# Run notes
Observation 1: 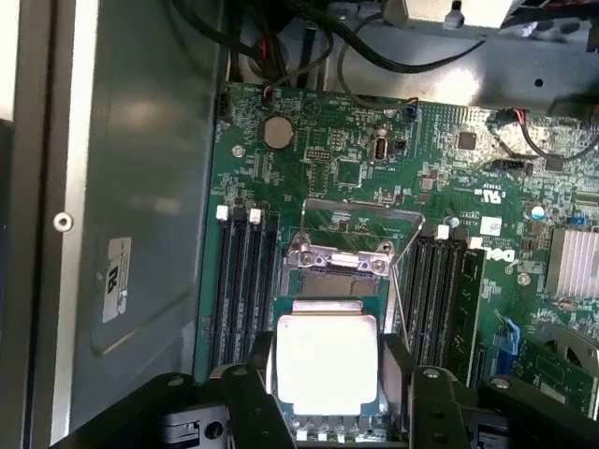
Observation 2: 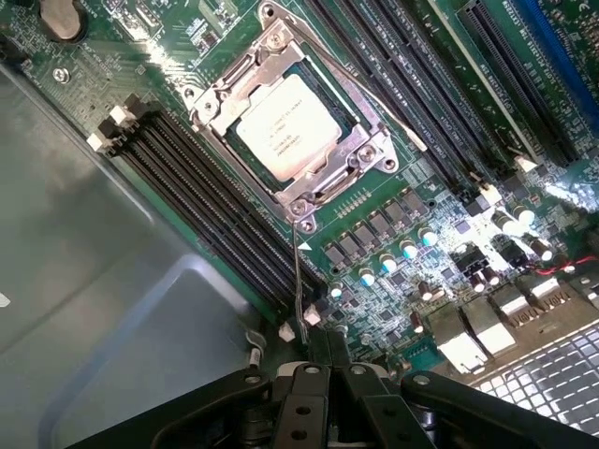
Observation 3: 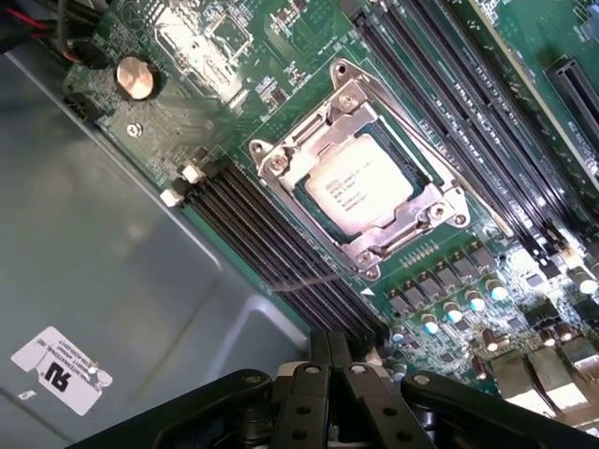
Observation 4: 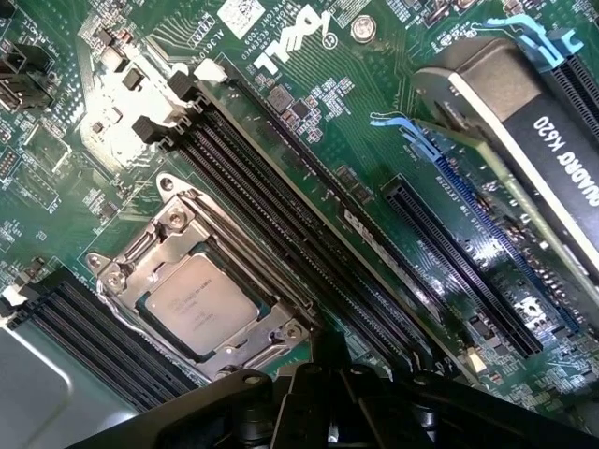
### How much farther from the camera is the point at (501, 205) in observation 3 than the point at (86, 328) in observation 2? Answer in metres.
0.039

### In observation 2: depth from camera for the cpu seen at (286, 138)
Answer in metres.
0.187

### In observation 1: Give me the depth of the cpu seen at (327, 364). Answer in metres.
0.139

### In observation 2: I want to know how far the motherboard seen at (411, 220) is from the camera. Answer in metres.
0.204

